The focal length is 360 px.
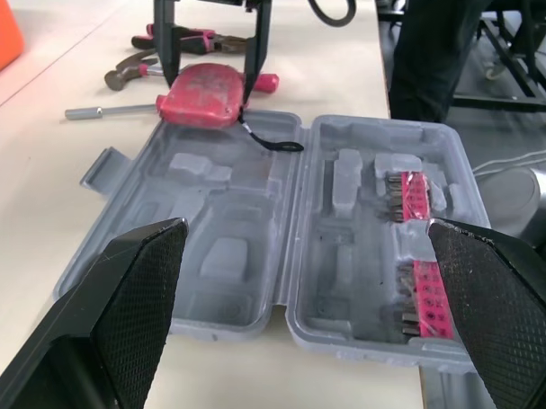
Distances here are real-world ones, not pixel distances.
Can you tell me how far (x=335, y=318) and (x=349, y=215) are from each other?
75 mm

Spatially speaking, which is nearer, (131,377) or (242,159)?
(131,377)

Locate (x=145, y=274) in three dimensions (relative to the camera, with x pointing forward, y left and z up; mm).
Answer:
(72, 26, -14)

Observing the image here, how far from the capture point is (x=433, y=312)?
18.8 cm

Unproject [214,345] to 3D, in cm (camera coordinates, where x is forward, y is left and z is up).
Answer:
(19.0, 3.1, -7.5)

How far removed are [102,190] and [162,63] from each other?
0.110 m

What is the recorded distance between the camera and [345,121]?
0.964 ft

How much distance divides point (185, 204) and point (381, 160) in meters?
0.150

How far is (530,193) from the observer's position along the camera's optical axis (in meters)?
0.358

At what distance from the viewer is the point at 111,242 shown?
0.077m

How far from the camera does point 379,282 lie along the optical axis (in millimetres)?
212

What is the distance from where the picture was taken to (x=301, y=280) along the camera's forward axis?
7.89 inches

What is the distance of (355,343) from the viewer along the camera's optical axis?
171 millimetres

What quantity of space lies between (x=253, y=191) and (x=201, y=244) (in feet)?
0.191

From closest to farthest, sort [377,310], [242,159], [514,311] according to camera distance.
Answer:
1. [514,311]
2. [377,310]
3. [242,159]

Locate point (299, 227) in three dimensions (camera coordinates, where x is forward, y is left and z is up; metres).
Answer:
(0.224, -0.016, -0.015)

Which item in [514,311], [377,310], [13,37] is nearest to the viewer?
[514,311]

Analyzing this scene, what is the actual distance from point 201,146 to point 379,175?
0.474ft

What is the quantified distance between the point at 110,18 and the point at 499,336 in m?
0.602

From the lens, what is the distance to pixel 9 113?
13.66 inches

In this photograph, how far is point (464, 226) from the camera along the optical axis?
0.086 meters

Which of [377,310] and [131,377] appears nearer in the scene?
[131,377]

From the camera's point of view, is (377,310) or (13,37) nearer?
(377,310)
